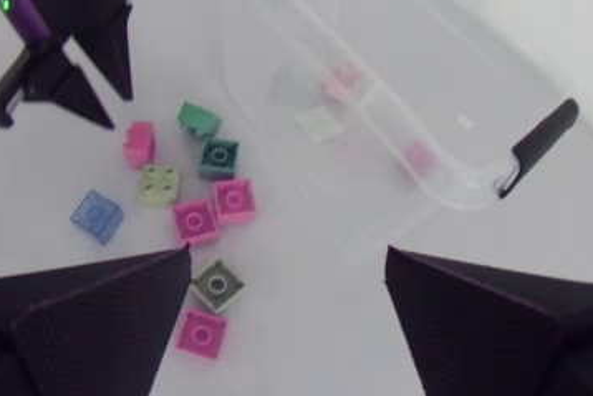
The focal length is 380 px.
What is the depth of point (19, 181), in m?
0.29
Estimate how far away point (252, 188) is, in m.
0.33
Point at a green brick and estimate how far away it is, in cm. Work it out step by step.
Position in the image: (199, 120)
Opposite edges: (178, 113), (217, 129)
Span in pixels = √((217 - 178)² + (129 - 113)²) = 42 px
Real span ≈ 3.8 cm
Distance = focal length × real span / span in pixels = 380 × 3.8 / 42 = 34.4 cm
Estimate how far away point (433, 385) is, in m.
0.08
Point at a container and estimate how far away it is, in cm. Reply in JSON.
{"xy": [391, 96], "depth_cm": 16.6}
